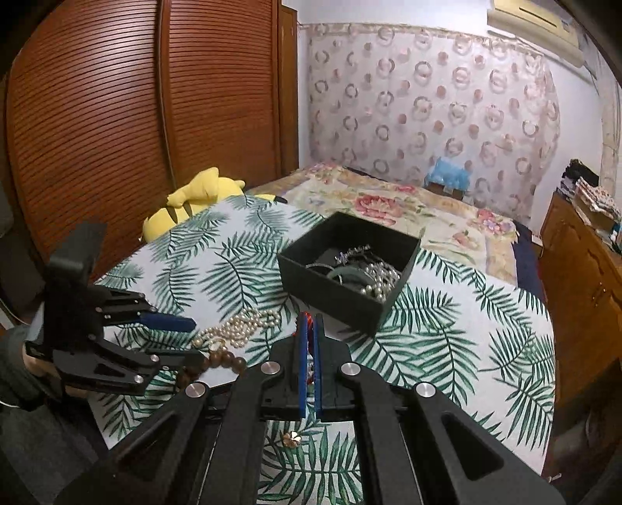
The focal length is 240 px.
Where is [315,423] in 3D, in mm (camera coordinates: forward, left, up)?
(172, -5, -138)

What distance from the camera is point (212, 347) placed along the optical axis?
0.763 ft

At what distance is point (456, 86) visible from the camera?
123.4cm

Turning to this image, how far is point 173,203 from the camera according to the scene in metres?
0.69

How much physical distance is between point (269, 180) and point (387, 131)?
1.18 meters

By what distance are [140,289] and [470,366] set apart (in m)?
0.45

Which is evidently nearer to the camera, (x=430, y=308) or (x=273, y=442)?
(x=273, y=442)

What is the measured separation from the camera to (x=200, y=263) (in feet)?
1.13

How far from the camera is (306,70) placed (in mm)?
1793

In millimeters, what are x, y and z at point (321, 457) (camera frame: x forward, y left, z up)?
(147, -10, -159)

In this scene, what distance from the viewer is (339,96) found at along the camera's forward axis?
5.950 feet

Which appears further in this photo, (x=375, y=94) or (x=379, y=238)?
(x=375, y=94)

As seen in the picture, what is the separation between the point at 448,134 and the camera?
1516mm

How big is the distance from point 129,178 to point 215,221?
26.27 inches

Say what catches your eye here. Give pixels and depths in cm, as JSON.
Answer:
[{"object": "square matte-black box", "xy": [350, 267], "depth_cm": 29.5}]

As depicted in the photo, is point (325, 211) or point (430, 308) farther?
point (325, 211)

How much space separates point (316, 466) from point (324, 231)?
0.28 metres

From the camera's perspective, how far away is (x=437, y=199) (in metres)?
1.20
